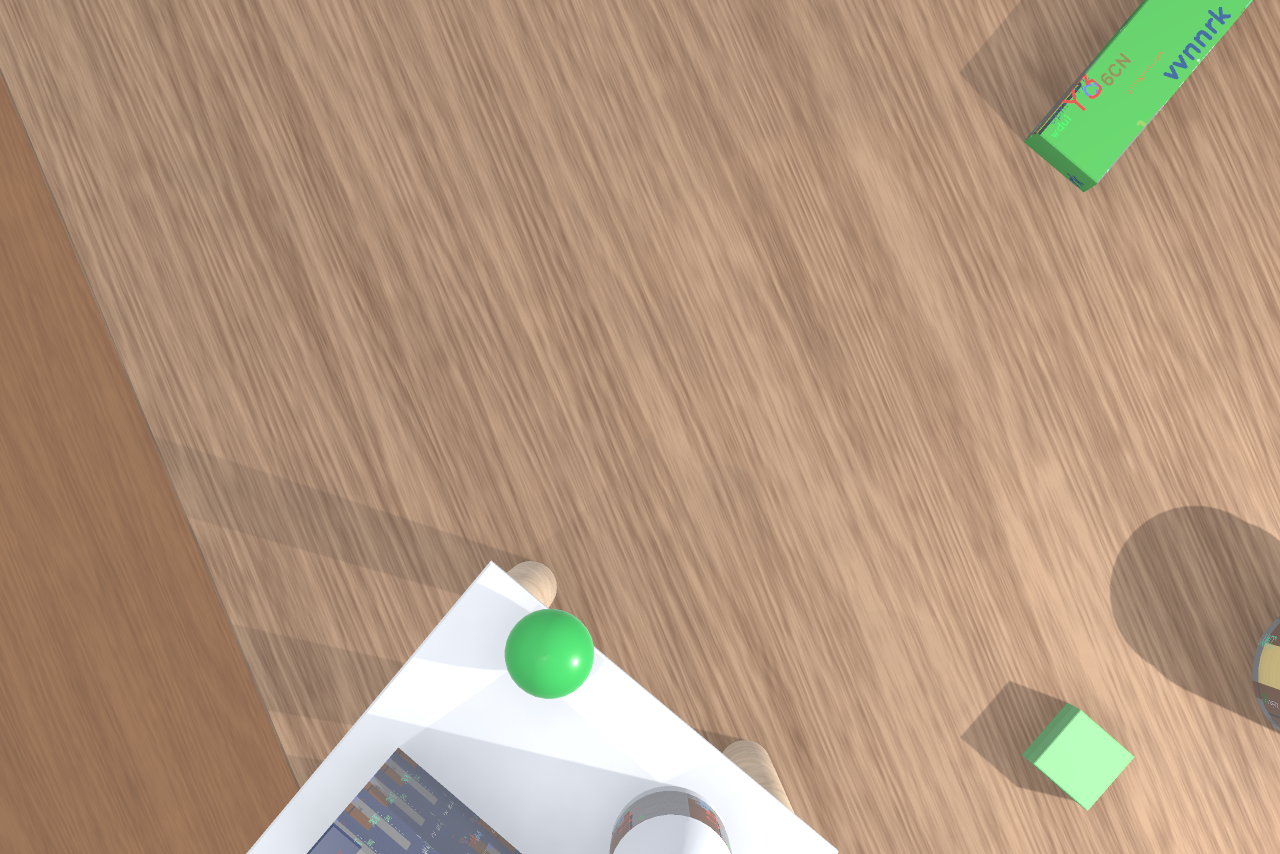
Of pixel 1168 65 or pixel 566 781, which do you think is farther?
pixel 1168 65

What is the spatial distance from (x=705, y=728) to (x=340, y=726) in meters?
0.20

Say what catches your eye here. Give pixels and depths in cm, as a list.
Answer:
- block [1078,756]: 122.5 cm

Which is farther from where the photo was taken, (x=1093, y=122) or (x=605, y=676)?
(x=1093, y=122)

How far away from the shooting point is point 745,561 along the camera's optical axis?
1265mm

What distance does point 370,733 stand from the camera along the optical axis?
3.189 ft

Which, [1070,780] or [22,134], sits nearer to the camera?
[1070,780]

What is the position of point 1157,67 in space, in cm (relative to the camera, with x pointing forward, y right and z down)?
(122.9, 28.0, -19.4)

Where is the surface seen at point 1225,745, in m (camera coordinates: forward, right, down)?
(1.263, 0.325, 0.177)

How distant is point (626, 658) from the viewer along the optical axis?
49.77 inches

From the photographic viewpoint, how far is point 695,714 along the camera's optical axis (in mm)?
1264

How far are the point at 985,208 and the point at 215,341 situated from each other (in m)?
0.43

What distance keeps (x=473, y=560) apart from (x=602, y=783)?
31.3 cm

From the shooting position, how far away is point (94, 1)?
127.1cm

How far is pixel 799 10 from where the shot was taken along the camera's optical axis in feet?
4.17

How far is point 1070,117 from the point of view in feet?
4.03

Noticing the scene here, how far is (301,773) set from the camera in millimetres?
1263

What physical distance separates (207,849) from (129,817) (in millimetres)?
78
